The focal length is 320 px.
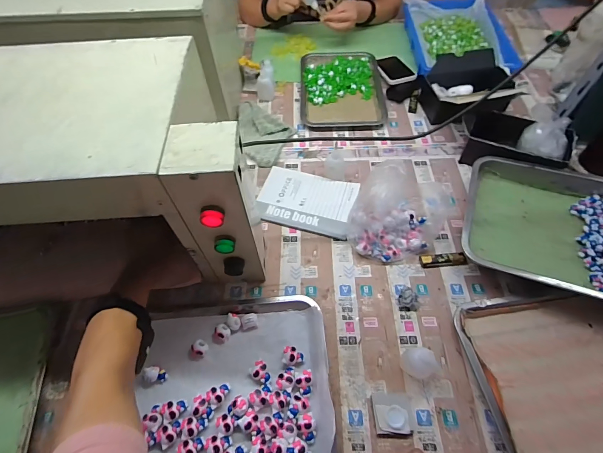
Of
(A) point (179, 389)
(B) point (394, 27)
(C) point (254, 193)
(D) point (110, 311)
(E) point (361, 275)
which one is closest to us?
(D) point (110, 311)

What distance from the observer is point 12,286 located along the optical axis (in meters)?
0.558

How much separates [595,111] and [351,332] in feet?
2.035

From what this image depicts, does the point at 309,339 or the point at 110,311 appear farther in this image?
the point at 309,339

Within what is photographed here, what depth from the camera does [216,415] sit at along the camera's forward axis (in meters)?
0.449

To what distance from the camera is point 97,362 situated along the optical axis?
0.334 meters

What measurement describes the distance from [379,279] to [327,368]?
181mm

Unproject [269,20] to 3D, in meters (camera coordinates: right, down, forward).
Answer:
(-0.098, -0.626, 0.983)

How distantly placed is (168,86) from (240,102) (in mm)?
426

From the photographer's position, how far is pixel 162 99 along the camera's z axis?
15.73 inches

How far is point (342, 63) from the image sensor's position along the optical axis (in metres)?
0.867

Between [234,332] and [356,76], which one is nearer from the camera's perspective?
[234,332]

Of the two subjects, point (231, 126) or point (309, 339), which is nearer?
point (231, 126)

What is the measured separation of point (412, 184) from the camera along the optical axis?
67.4cm

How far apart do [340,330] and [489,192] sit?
0.402 metres

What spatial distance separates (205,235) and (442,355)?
0.396 m

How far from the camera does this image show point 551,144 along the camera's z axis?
58.5cm

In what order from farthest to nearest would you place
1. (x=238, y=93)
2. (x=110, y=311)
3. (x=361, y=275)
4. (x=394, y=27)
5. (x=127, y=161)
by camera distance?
(x=394, y=27)
(x=238, y=93)
(x=361, y=275)
(x=110, y=311)
(x=127, y=161)

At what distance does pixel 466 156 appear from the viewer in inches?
27.35

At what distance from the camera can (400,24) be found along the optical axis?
1.008 metres

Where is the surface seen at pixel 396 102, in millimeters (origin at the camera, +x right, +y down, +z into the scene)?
(243, -319, 829)

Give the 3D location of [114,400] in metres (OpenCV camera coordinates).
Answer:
(-0.183, 0.171, 0.316)

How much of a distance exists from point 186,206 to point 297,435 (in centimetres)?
32.9
